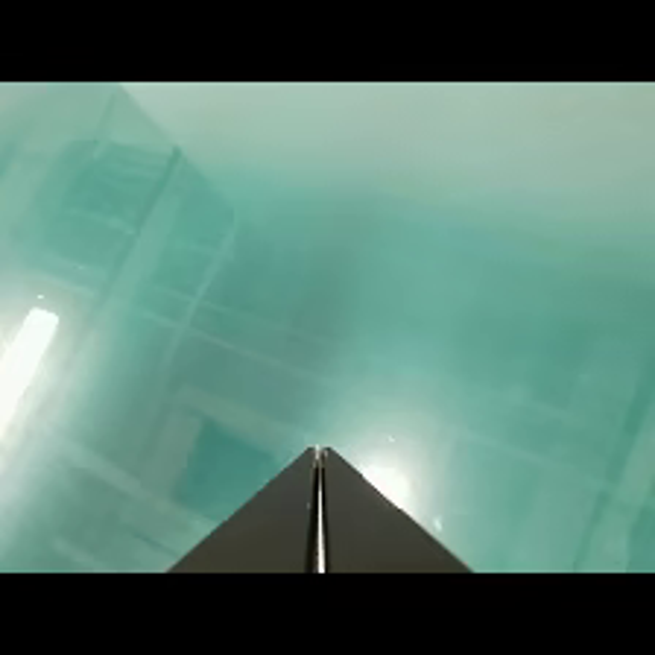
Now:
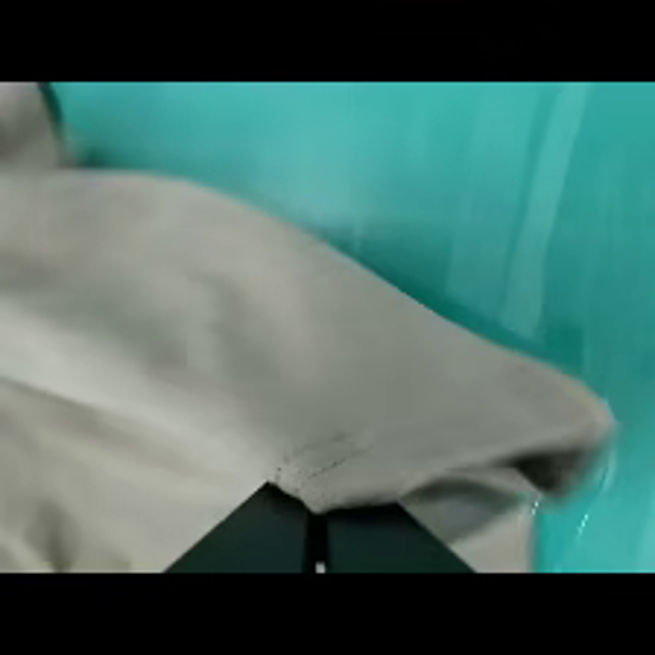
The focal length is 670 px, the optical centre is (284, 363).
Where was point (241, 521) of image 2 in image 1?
on the gripper
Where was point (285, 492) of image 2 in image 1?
on the gripper
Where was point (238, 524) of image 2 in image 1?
on the gripper
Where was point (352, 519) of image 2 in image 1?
on the gripper
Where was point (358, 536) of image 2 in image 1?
on the gripper
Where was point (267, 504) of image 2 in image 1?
on the gripper
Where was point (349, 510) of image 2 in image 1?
on the gripper
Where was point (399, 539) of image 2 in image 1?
on the gripper
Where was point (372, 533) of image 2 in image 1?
on the gripper
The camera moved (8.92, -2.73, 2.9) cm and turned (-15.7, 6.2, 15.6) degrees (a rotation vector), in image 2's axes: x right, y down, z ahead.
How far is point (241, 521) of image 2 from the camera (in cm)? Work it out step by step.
In image 1: it moves with the camera, so can't triangulate
Depth ≈ 12.3 cm
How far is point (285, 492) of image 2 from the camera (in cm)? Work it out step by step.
In image 1: it moves with the camera, so can't triangulate
Depth ≈ 13.5 cm
